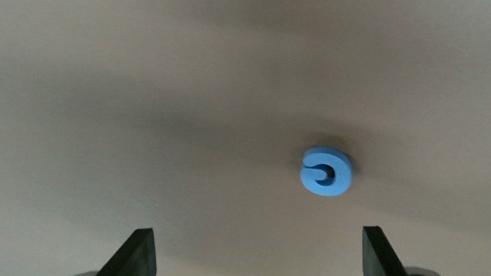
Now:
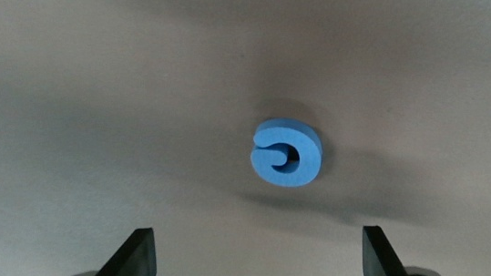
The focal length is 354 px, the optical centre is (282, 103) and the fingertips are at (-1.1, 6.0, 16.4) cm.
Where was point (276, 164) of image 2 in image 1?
[318, 179]
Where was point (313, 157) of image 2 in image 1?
[345, 174]
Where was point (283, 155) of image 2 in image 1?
[324, 172]
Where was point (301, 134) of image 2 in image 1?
[338, 158]
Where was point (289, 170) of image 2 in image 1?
[327, 184]
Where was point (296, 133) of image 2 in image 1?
[334, 157]
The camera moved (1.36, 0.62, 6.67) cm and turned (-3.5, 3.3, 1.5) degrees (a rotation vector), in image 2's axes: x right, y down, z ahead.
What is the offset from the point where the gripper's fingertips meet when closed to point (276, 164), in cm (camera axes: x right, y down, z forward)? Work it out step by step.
Match in image 1: (318, 179)
Lens distortion: small
Without the rotation = (318, 179) rotated by (3.5, -3.3, -1.5) degrees = (299, 156)
Disparity in x = 299 - 276 = 23 px
Pixels from centre = 299 - 282 = 17 px
Depth = (focal length * move right - pixels from centre * move ahead) / disparity = (354 * 1.36 - 17 * 6.67) / 23 = (481.44 - 113.39) / 23 = 368.05 / 23 = 16.0 cm
Right of the camera = (x - centre x) * depth / focal length = (276 - 282) * 16.0 / 354 = -0.3 cm
Down from the camera = (y - centre y) * depth / focal length = (164 - 103) * 16.0 / 354 = 2.8 cm
Offset = (right, down, depth) - fingertips = (-0.3, 2.8, 16.0) - (-1.1, 6.0, 16.4) = (0.8, -3.2, -0.4) cm
Is that point where the fingertips would close? no
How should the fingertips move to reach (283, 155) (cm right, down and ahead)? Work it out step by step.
Match in image 1: (324, 172)
Lens distortion: small
Without the rotation = (324, 172) rotated by (3.5, -3.3, -1.5) degrees = (305, 149)
Disparity in x = 305 - 283 = 22 px
Pixels from centre = 305 - 282 = 23 px
Depth = (focal length * move right - pixels from centre * move ahead) / disparity = (354 * 1.36 - 23 * 6.67) / 22 = (481.44 - 153.41) / 22 = 328.03 / 22 = 14.9 cm
Right of the camera = (x - centre x) * depth / focal length = (283 - 282) * 14.9 / 354 = 0.0 cm
Down from the camera = (y - centre y) * depth / focal length = (155 - 103) * 14.9 / 354 = 2.2 cm
Offset = (right, down, depth) - fingertips = (0.0, 2.2, 14.9) - (-1.1, 6.0, 16.4) = (1.1, -3.8, -1.5) cm
Is that point where the fingertips would close? no
